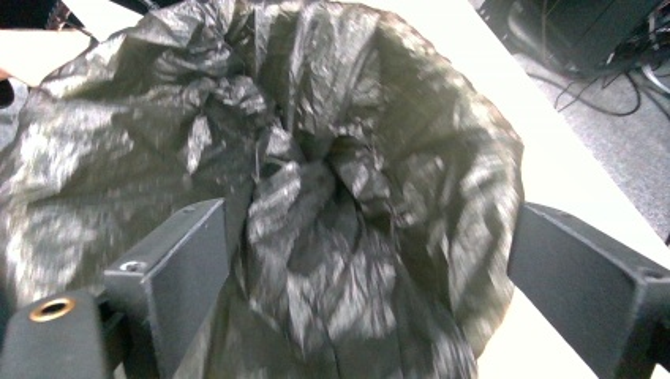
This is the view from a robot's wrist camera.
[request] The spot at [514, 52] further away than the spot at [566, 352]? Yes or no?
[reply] yes
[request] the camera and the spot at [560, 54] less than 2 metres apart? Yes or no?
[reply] yes
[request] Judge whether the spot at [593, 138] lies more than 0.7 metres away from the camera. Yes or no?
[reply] yes
